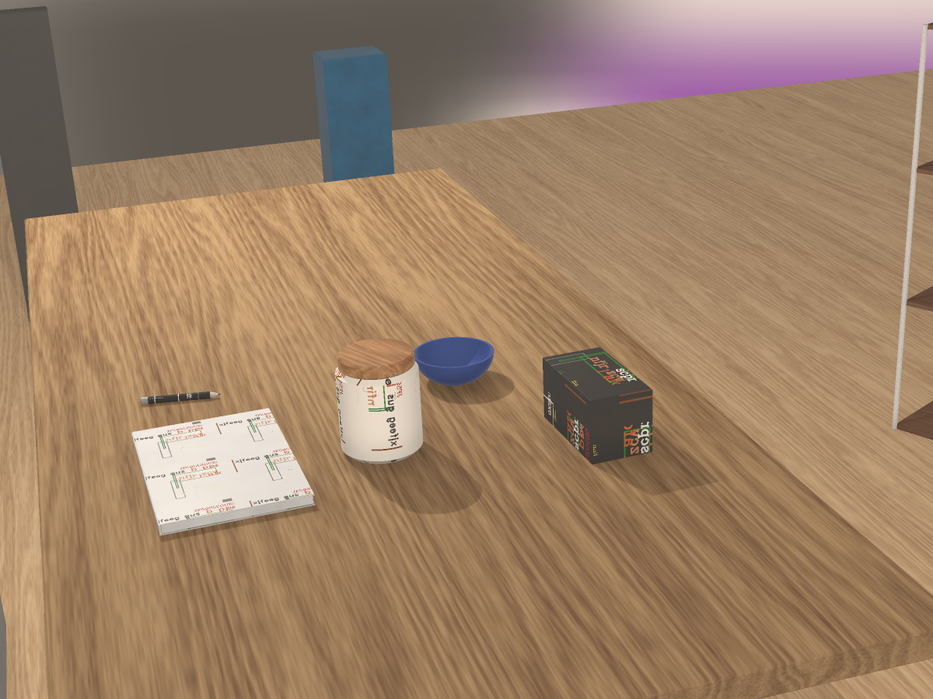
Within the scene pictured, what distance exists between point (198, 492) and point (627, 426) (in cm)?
44.4

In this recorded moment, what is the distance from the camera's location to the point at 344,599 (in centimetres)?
126.0

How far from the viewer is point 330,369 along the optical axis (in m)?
1.749

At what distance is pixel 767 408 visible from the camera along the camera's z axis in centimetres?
342.4

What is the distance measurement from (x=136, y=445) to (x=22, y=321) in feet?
9.322

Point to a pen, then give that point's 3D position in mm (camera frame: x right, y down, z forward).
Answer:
(177, 398), at (-339, 57, 1674)

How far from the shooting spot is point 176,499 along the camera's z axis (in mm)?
1424

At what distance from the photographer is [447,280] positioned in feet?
6.664

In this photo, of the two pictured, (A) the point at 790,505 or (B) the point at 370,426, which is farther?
(B) the point at 370,426

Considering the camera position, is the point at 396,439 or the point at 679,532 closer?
the point at 679,532

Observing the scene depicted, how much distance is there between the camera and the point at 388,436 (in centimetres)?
148.6

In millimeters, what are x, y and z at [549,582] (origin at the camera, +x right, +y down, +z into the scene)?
(74, 208, 1272)

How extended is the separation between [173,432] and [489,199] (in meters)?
3.688

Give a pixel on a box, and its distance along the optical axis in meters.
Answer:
[598,405], 1.457 meters

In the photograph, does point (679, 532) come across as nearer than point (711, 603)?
No

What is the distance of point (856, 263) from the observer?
4354mm

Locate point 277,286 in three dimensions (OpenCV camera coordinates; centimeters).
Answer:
(-27.0, -9.0, 203.9)

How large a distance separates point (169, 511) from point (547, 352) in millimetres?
560

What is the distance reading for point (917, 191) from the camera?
5029 mm
